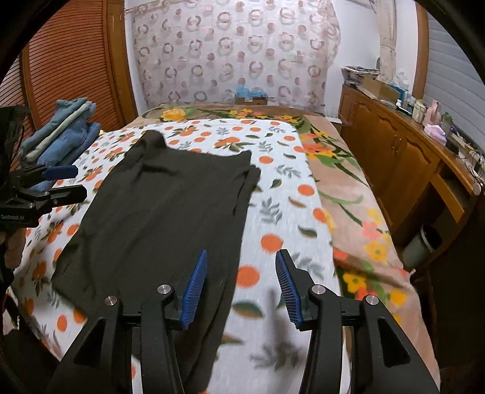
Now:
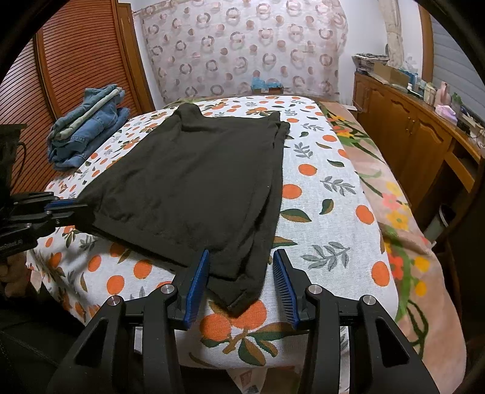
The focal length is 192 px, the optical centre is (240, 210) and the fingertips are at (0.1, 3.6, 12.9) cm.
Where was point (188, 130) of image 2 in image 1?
[150, 170]
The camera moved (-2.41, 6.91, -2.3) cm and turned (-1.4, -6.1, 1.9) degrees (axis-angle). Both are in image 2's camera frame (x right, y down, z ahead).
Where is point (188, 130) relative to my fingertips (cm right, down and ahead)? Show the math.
Match in image 1: (150, 170)
Lens distortion: too large to triangulate
Depth: about 27.9 cm
Right of the camera: about -8.3 cm
Down from the camera: about -12.7 cm
Offset = (right, down, depth) - fingertips = (-8.3, -12.7, 27.9) - (0.1, 3.6, 12.9) = (-8.4, -16.3, 15.0) cm
Would the fingertips close on that exact spot? no
